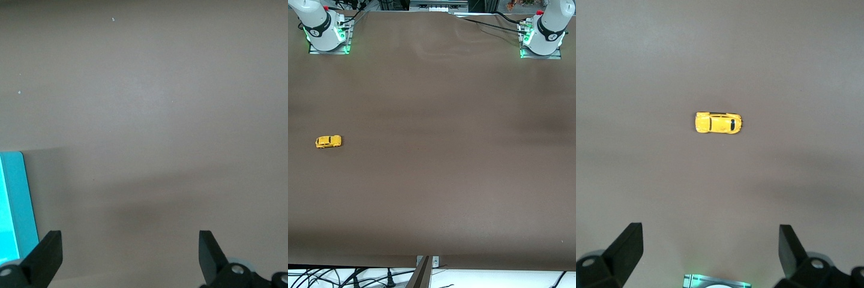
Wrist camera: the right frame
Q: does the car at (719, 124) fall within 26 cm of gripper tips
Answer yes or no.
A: No.
